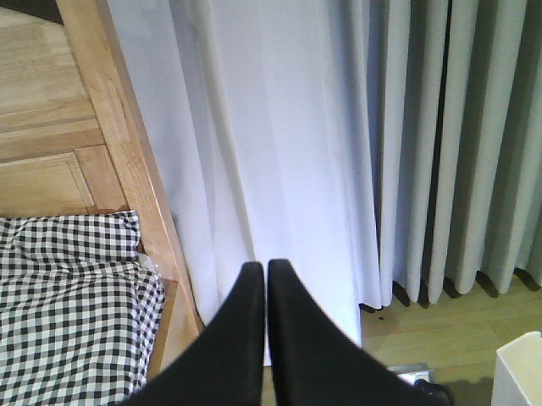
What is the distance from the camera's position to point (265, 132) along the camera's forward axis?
0.89 metres

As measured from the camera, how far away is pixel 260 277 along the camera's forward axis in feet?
0.34

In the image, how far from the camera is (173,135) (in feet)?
3.02

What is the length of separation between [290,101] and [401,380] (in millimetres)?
828

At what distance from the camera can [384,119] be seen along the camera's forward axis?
980 mm

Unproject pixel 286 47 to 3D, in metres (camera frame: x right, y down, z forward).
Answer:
(0.049, -0.268, 0.825)

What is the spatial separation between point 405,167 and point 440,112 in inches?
6.69

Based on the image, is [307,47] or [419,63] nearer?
[307,47]

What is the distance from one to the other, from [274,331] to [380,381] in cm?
3.2

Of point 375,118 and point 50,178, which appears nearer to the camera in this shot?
point 50,178

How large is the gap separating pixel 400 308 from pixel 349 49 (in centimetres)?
81.2

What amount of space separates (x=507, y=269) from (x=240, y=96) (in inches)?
37.12

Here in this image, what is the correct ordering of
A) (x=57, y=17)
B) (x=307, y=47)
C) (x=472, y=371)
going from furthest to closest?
(x=472, y=371)
(x=307, y=47)
(x=57, y=17)

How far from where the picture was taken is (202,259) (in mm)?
990

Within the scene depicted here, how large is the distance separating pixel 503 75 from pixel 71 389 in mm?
1032

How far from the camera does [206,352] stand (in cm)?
7.4

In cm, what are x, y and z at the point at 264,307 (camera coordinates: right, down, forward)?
(0.1, 2.7, 9.4)

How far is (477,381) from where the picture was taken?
1.07 metres

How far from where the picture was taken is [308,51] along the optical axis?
82.6cm

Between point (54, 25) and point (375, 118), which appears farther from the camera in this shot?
point (375, 118)

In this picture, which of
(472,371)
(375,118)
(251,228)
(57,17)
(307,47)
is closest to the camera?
(57,17)

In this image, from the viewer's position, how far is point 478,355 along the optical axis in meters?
1.13

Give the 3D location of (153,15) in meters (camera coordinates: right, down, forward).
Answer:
(-0.210, -0.329, 0.824)
